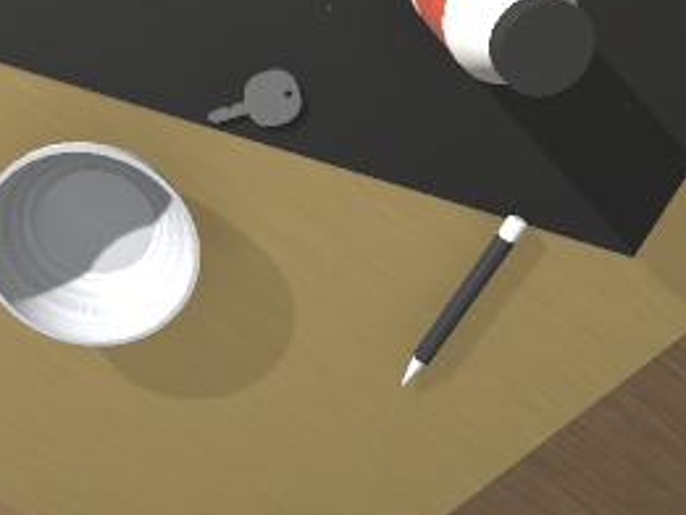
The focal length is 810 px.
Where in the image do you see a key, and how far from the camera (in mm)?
[266, 101], 399 mm

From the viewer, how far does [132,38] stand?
1.245 feet

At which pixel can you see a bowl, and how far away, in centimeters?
(88,243), 42.4 centimeters

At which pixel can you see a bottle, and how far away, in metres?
[500,11], 0.284 metres

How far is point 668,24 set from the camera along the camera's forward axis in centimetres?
40.8

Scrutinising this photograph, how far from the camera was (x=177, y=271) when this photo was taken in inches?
16.55

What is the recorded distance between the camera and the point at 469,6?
297 millimetres

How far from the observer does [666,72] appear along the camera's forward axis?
0.418 m

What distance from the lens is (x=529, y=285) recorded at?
0.470 metres

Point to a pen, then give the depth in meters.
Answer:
(466,292), 0.455 meters

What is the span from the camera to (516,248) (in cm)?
45.8
